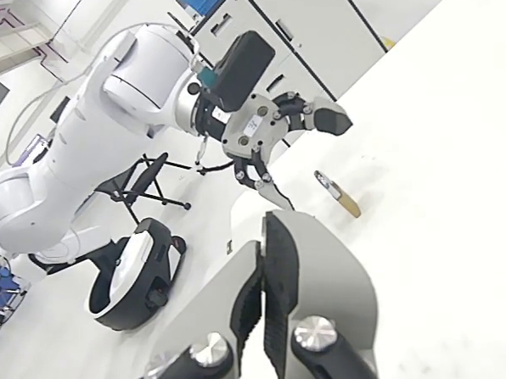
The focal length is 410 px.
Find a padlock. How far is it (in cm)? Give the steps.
Pixel: (341, 197)
Edge pixels: (316, 171), (360, 215)
Apparent size = sqrt((360 - 316)^2 + (215 - 171)^2) = 62 px
Physical size: about 6.8 cm
Distance from the camera = focal length * physical size / apparent size = 410 * 6.8 / 62 = 45.0 cm
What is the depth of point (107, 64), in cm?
46.7
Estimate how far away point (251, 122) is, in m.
0.443
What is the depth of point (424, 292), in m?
0.316
